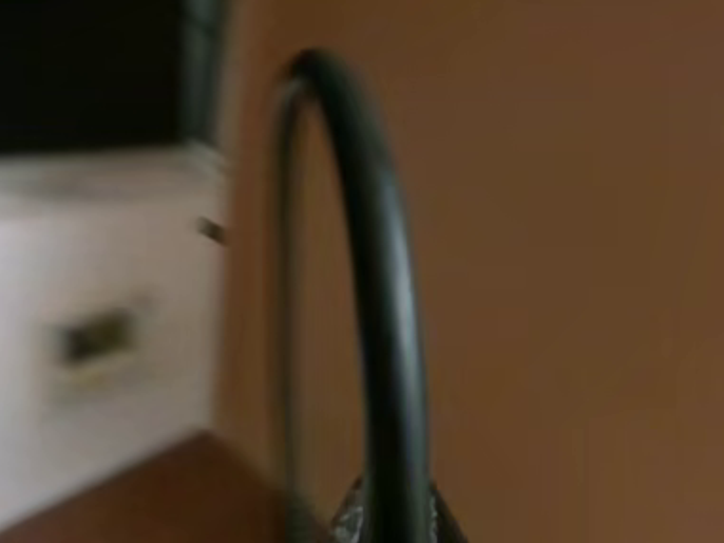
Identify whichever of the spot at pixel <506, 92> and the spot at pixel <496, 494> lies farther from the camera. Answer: the spot at pixel <496, 494>
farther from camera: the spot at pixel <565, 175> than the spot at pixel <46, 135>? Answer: no
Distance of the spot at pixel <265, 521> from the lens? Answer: 77.1 cm
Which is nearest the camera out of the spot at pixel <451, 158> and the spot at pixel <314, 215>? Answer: the spot at pixel <451, 158>
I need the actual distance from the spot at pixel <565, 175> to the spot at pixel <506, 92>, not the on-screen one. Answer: 8.1 cm
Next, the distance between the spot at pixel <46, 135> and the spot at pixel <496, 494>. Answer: 55.0 cm
